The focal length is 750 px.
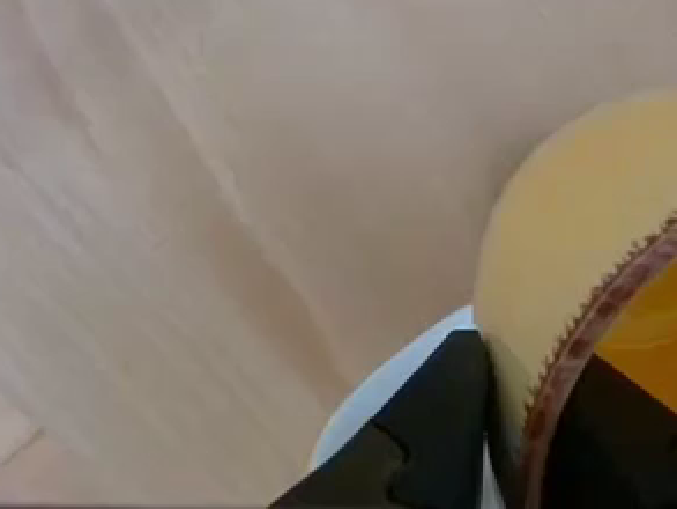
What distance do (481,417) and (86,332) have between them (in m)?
0.122

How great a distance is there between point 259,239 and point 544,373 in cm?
11.1

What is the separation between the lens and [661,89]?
18.9 cm

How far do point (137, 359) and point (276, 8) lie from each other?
86 millimetres

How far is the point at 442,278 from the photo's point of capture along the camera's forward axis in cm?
18.5

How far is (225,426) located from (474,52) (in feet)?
0.355

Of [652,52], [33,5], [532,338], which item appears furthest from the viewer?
[652,52]

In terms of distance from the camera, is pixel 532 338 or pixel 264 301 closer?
pixel 532 338

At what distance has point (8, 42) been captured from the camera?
0.167 meters

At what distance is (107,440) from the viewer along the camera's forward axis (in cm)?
17.8

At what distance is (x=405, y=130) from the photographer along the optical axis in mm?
181

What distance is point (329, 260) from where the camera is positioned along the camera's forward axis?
0.181 m

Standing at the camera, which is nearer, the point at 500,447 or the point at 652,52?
the point at 500,447

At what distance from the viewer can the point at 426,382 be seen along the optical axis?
8.2cm

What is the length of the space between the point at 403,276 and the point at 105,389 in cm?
7.3

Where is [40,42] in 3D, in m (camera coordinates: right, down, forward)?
(-0.063, -0.046, 0.168)

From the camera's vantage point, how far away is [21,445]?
0.319 m

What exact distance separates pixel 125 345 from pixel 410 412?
0.116 metres

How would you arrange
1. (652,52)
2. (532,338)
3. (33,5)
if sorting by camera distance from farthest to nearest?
(652,52)
(33,5)
(532,338)

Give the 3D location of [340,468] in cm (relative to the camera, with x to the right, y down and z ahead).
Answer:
(0.0, 1.8, 6.5)

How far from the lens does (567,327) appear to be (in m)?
0.073

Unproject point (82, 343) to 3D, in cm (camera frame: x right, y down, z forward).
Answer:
(-5.6, 2.0, 17.5)

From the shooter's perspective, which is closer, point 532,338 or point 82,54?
point 532,338
